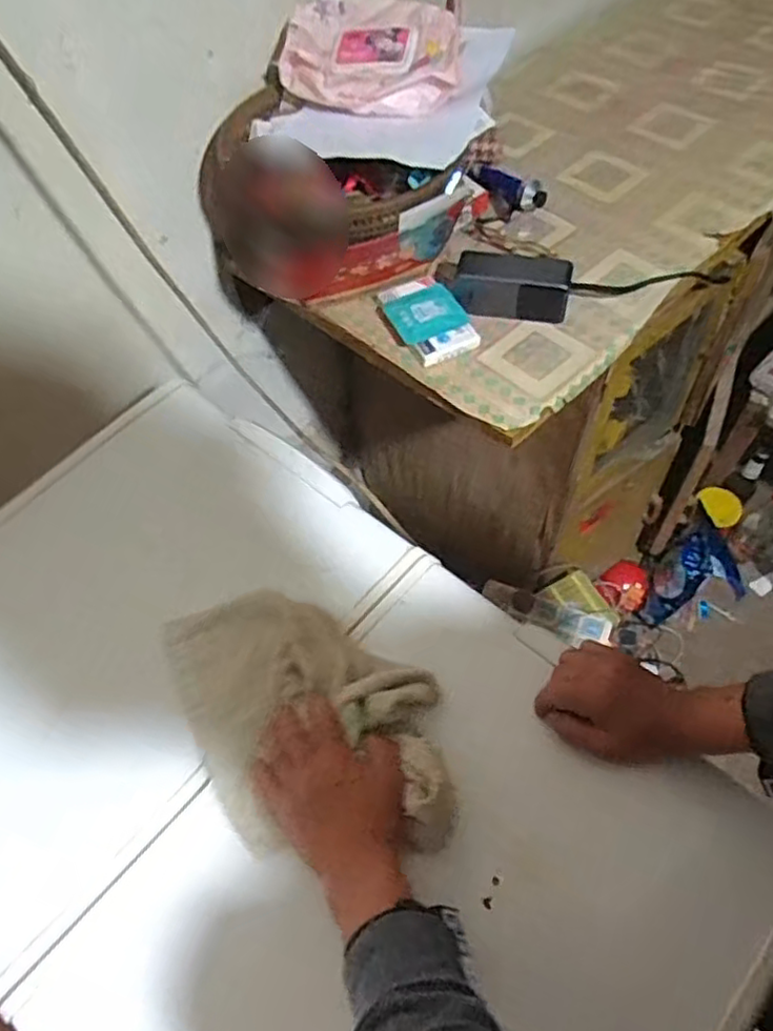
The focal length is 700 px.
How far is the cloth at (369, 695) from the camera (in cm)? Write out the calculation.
Edge pixels: (175, 691), (440, 691)
True span ≈ 23.0 cm
Apparent span = 440 - 175 = 265 px
Distance from the camera = focal length * true span / apparent span = 700 * 23.0 / 265 = 60.8 cm
